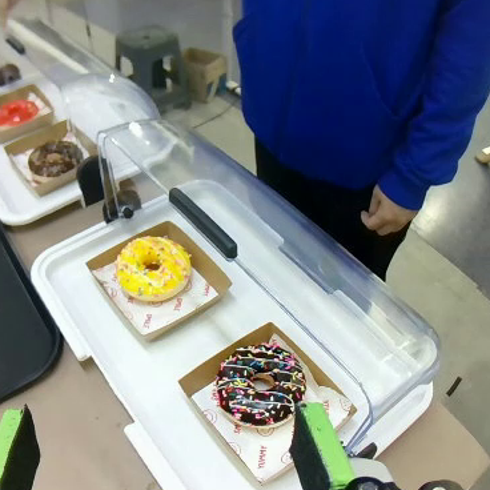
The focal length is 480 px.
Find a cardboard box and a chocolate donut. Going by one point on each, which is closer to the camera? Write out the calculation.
Cardboard box: at (204, 266), depth ≈ 60.5 cm
Chocolate donut: at (269, 364), depth ≈ 48.9 cm
Comparison: 48.9 < 60.5
Answer: chocolate donut
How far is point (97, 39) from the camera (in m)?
2.905
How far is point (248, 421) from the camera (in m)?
0.462
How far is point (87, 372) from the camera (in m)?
0.537
